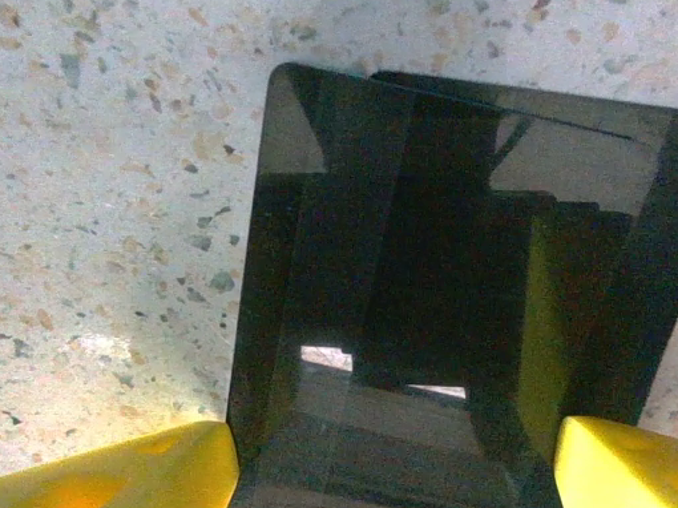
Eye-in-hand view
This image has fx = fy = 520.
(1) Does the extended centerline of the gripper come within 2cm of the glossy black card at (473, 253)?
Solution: nope
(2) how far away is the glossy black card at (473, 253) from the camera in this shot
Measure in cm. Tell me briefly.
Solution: 7.8cm from the camera.
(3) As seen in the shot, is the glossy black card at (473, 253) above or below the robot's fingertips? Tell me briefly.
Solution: In the shot, the glossy black card at (473, 253) is above the robot's fingertips.
